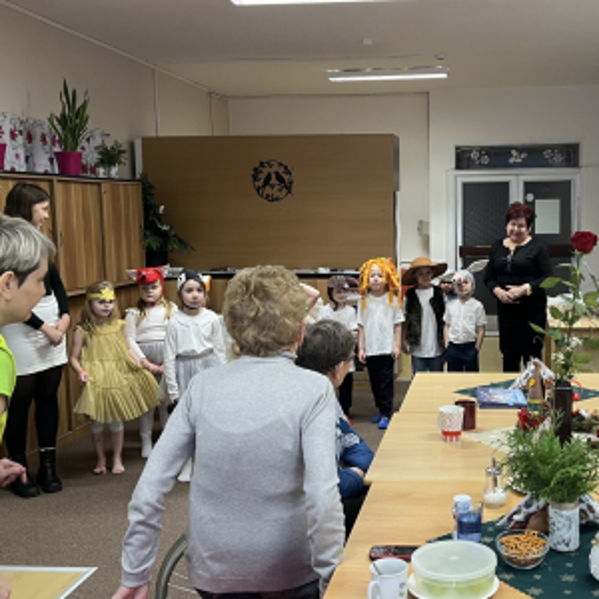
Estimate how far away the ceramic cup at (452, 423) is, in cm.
281.2
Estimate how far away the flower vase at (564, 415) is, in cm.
255.7
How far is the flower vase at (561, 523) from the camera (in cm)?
185.3
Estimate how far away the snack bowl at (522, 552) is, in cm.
176.1
